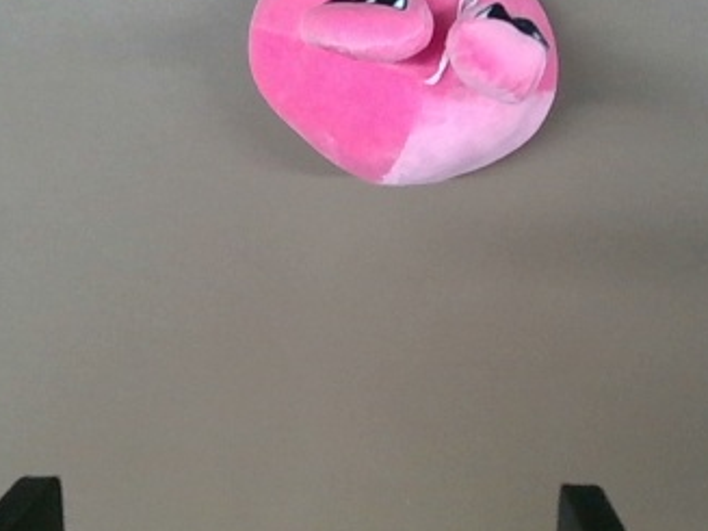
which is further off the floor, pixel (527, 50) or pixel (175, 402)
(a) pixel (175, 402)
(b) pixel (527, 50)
(b)
